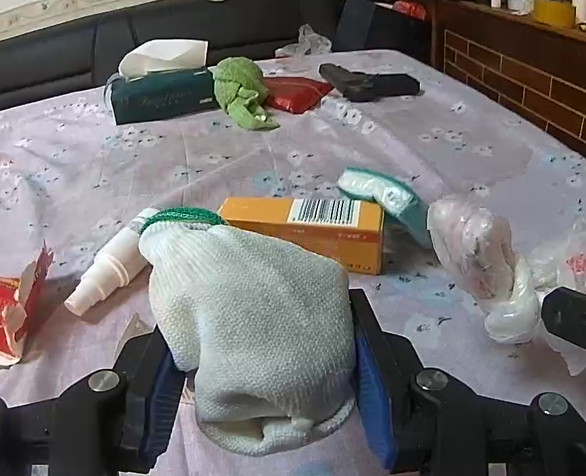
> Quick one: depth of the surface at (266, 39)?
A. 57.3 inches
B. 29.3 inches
A. 57.3 inches
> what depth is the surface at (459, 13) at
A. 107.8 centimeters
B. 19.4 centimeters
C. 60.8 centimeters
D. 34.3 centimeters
A. 107.8 centimeters
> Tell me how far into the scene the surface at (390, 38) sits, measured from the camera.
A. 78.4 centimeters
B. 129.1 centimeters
B. 129.1 centimeters
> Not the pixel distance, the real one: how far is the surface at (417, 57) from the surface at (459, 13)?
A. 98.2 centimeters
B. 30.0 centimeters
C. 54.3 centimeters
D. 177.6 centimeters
B. 30.0 centimeters
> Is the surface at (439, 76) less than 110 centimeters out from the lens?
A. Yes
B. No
A. Yes
